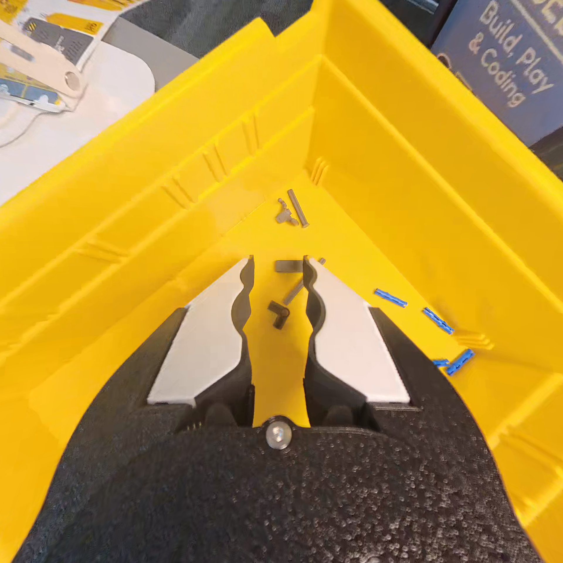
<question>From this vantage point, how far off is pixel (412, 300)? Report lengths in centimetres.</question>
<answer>17.1 cm</answer>
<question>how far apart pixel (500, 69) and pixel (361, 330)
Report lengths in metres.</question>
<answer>0.105 m</answer>
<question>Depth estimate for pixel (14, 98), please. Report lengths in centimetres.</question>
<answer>17.8 cm</answer>
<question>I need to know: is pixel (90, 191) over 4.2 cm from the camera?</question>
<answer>yes</answer>
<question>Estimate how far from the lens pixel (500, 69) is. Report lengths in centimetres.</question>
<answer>8.4 cm</answer>
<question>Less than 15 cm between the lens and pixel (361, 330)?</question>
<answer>yes</answer>
